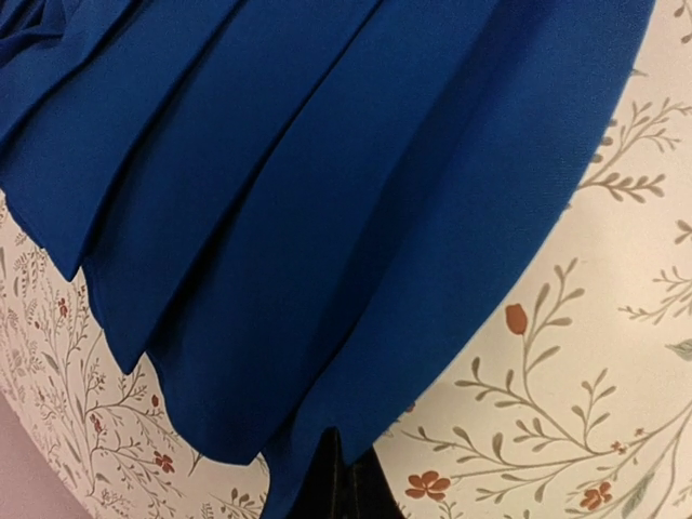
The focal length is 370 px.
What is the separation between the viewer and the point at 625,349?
0.10m

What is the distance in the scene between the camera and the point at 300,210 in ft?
0.42

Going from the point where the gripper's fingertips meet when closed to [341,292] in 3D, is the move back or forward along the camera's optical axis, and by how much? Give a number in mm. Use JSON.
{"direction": "forward", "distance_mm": 34}

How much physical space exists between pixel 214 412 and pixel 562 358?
0.484 feet

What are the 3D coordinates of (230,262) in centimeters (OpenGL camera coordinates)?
(-4.4, -0.3, -13.9)

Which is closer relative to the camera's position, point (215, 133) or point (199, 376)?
point (215, 133)

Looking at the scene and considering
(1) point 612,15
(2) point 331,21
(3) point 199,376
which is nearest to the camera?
(1) point 612,15

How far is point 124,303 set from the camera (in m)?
0.15

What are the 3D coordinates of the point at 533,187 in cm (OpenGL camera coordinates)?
(5.3, 1.9, -9.3)

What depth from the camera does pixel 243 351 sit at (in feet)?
0.47

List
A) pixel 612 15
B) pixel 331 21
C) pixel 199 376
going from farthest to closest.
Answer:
pixel 199 376 > pixel 331 21 > pixel 612 15

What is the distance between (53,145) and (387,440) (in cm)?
20.7

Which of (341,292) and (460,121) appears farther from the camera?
(341,292)

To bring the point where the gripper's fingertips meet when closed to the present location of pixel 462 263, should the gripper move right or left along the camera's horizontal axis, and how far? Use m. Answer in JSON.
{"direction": "right", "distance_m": 0.033}

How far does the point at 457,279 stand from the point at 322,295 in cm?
5.1

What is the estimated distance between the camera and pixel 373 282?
0.12 meters

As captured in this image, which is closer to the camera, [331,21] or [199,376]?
[331,21]

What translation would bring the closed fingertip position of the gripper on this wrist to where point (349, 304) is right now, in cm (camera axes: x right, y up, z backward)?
(0.2, 3.5, -3.3)

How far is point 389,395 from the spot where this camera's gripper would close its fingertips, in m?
0.02

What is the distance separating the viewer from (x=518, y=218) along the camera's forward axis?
3.72 inches

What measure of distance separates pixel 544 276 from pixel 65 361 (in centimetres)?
30.6

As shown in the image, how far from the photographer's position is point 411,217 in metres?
0.11

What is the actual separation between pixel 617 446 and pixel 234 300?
0.549ft

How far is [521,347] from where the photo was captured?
4.54 inches

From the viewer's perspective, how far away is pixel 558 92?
0.287 feet

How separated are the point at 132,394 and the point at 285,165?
17.0 cm

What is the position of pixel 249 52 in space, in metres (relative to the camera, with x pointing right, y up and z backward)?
(-0.036, 0.078, -0.125)
